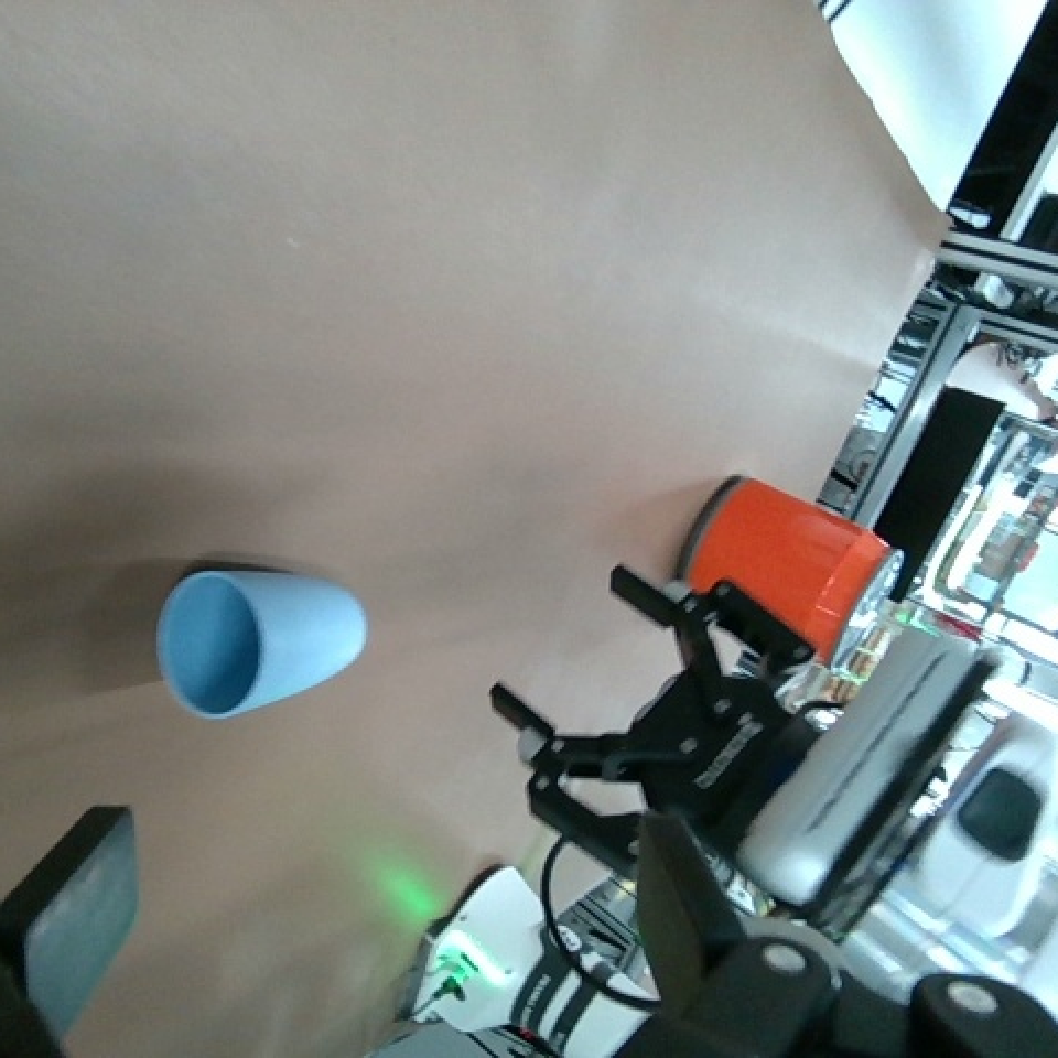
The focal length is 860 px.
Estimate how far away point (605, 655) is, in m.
1.013
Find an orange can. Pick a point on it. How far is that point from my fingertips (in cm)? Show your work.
Where the fingertips would meet: pixel (387, 861), depth ≈ 16.4 cm
Orange can: pixel (810, 563), depth ≈ 96.8 cm
Ahead = object depth − fingertip depth = 96.8 − 16.4 = 80.4 cm
Right of the fingertips ≈ 43.0 cm
Down from the fingertips ≈ -3.4 cm
Distance = √(ahead² + right² + down²) = √(80.4² + 43.0² + (-3.4)²) = 91.2 cm
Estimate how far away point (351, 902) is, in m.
0.793
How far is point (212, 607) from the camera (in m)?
0.471
